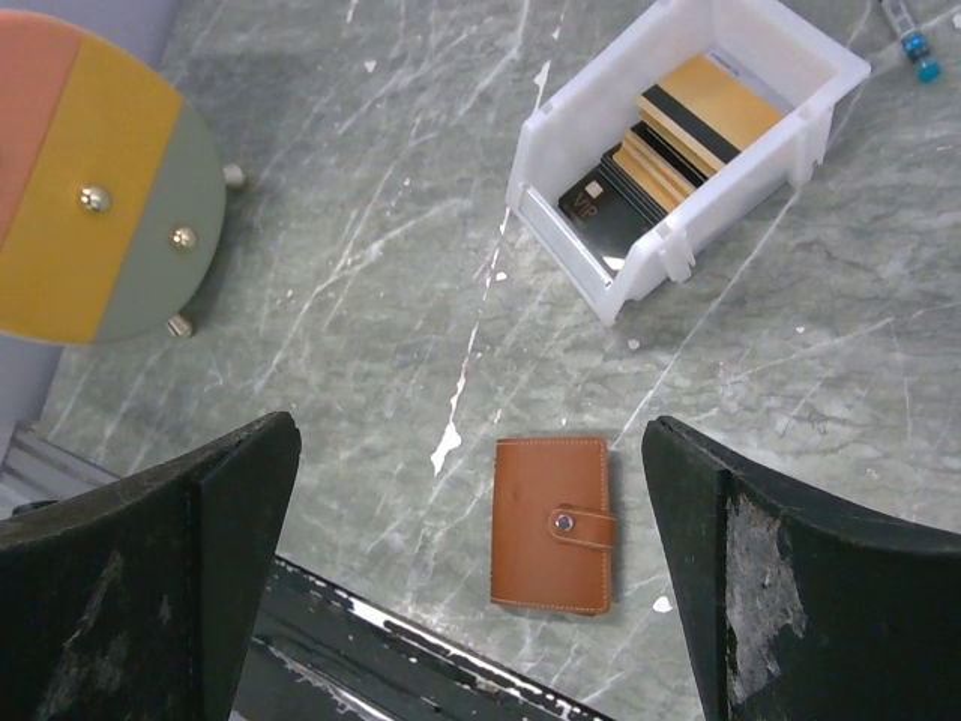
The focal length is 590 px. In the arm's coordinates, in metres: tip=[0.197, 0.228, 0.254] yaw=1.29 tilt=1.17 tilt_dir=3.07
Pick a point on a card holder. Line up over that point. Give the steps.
Card holder: pixel (551, 539)
Going straight down, the gripper lands at: (661, 467)
Gap right in the image ≈ -0.065 m
Gap up in the image ≈ -0.044 m
Image right, in the arm's axes = (cos(yaw), sin(yaw)) = (cos(1.29), sin(1.29)) = (0.277, 0.961)
Image up, in the arm's axes = (-sin(yaw), cos(yaw)) = (-0.961, 0.277)
Move = gap right * image right + gap up * image up = -0.065 * (0.277, 0.961) + (-0.044) * (-0.961, 0.277) = (0.024, -0.075) m
Target = tip + move = (0.197, 0.228) + (0.024, -0.075) = (0.221, 0.153) m
Distance to move = sqrt(0.024^2 + (-0.075)^2) = 0.079 m
Lined up before the move (within 0.02 m)? 0.079 >= 0.02, so no
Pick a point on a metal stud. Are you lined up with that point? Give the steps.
Metal stud: pixel (95, 199)
Going straight down, the gripper lands at: (661, 467)
Gap right in the image ≈ -0.379 m
Gap up in the image ≈ 0.199 m
Image right, in the arm's axes = (cos(yaw), sin(yaw)) = (cos(1.29), sin(1.29)) = (0.277, 0.961)
Image up, in the arm's axes = (-sin(yaw), cos(yaw)) = (-0.961, 0.277)
Move = gap right * image right + gap up * image up = -0.379 * (0.277, 0.961) + 0.199 * (-0.961, 0.277) = (-0.296, -0.309) m
Target = tip + move = (0.197, 0.228) + (-0.296, -0.309) = (-0.099, -0.081) m
Distance to move = sqrt((-0.296)^2 + (-0.309)^2) = 0.428 m
Lined up (within 0.02 m)? 0.428 >= 0.02, so no
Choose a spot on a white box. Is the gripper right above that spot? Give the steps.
White box: pixel (769, 41)
Going straight down, the gripper lands at: (661, 467)
Gap right in the image ≈ 0.086 m
Gap up in the image ≈ 0.229 m
Image right, in the arm's axes = (cos(yaw), sin(yaw)) = (cos(1.29), sin(1.29)) = (0.277, 0.961)
Image up, in the arm's axes = (-sin(yaw), cos(yaw)) = (-0.961, 0.277)
Move = gap right * image right + gap up * image up = 0.086 * (0.277, 0.961) + 0.229 * (-0.961, 0.277) = (-0.196, 0.146) m
Target = tip + move = (0.197, 0.228) + (-0.196, 0.146) = (0.001, 0.374) m
Distance to move = sqrt((-0.196)^2 + 0.146^2) = 0.244 m
Lined up (within 0.02 m)? 0.244 >= 0.02, so no
